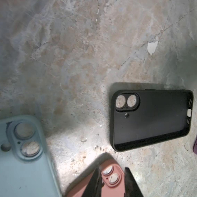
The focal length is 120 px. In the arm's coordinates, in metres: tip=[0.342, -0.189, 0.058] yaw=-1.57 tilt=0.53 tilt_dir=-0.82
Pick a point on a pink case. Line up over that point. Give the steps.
Pink case: pixel (109, 179)
Where the gripper would land: (93, 146)
Offset right in the image ≈ 0.023 m
Offset up in the image ≈ -0.048 m
Image right, in the arm's axes = (cos(yaw), sin(yaw)) = (cos(-1.57), sin(-1.57)) = (0.001, -1.000)
Image up, in the arm's axes = (-sin(yaw), cos(yaw)) = (1.000, 0.001)
Move = offset right * image right + offset up * image up = 0.023 * (0.001, -1.000) + (-0.048) * (1.000, 0.001) = (-0.048, -0.023) m
New position = tip + move = (0.342, -0.189) + (-0.048, -0.023) = (0.294, -0.212) m
Length of the move = sqrt((-0.048)^2 + (-0.023)^2) = 0.053 m
Lined up before the move (within 0.02 m)? 0.053 >= 0.02, so no
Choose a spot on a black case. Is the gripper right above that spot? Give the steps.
Black case: pixel (150, 118)
Where the gripper would land: (93, 146)
Offset right in the image ≈ 0.087 m
Offset up in the image ≈ 0.025 m
Image right, in the arm's axes = (cos(yaw), sin(yaw)) = (cos(-1.57), sin(-1.57)) = (0.001, -1.000)
Image up, in the arm's axes = (-sin(yaw), cos(yaw)) = (1.000, 0.001)
Move = offset right * image right + offset up * image up = 0.087 * (0.001, -1.000) + 0.025 * (1.000, 0.001) = (0.025, -0.087) m
New position = tip + move = (0.342, -0.189) + (0.025, -0.087) = (0.367, -0.276) m
Length of the move = sqrt(0.025^2 + (-0.087)^2) = 0.091 m
Lined up (within 0.02 m)? 0.091 >= 0.02, so no
